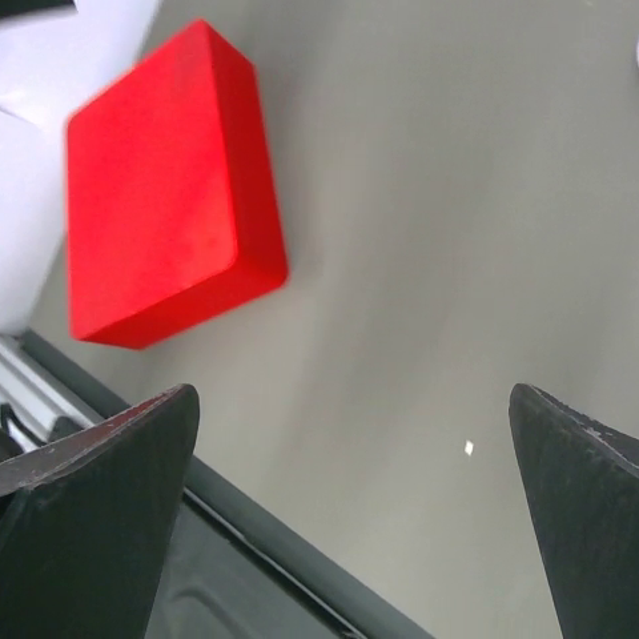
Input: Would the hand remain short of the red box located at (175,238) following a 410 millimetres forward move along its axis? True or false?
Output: false
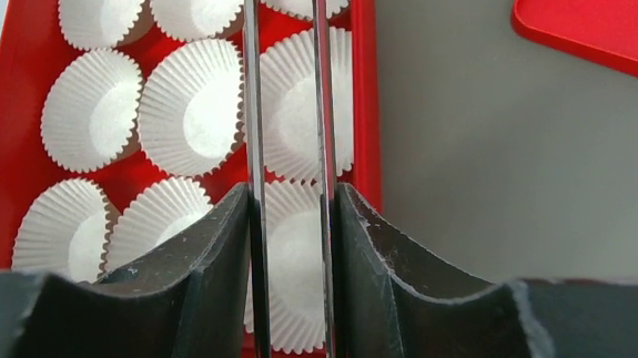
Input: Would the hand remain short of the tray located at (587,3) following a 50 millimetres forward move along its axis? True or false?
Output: true
